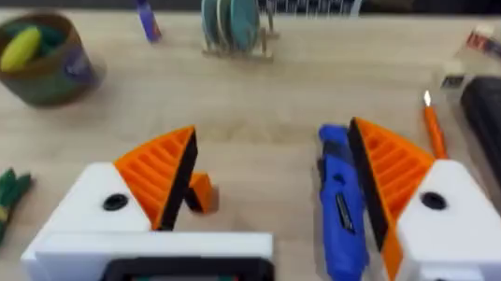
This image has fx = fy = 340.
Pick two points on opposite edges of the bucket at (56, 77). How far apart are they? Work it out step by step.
Real size ~ 15.4 cm
Edge pixels: (15, 18), (51, 104)
Size in the image = sqrt((51 - 15)**2 + (104 - 18)**2) = 93 px
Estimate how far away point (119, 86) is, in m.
0.582
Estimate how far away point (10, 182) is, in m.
0.454
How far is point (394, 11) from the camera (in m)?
2.193
